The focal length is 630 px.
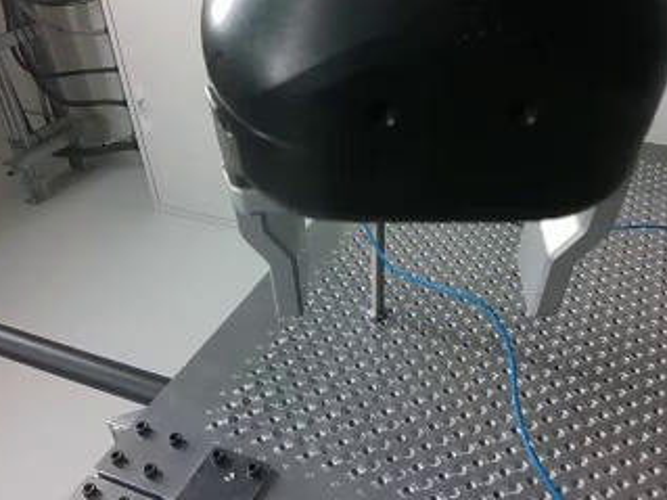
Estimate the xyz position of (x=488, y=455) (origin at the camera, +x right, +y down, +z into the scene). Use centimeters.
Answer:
(11.5, 15.3, 46.5)

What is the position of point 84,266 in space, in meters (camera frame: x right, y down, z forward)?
(-0.705, 0.049, 1.853)

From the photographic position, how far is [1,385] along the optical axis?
155.4 cm

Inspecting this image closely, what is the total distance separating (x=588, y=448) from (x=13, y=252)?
1858 millimetres

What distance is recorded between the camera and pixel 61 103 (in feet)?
7.08

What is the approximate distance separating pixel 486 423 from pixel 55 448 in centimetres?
119.3

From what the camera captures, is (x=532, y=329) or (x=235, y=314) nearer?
(x=532, y=329)

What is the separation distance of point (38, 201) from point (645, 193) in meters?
1.94

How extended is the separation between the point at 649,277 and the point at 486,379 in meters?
0.23

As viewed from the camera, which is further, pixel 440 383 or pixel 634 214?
pixel 634 214

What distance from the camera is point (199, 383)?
540 mm

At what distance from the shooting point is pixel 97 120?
7.341ft

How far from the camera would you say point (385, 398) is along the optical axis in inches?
20.30

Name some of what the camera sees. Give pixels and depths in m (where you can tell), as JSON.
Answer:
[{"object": "thin upright metal post", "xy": [375, 273], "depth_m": 0.569}, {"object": "thin blue cable", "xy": [511, 360]}]

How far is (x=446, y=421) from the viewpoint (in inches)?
19.37

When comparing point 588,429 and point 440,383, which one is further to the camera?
point 440,383

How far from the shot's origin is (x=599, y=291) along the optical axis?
2.010 feet

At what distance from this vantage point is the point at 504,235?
0.70 meters
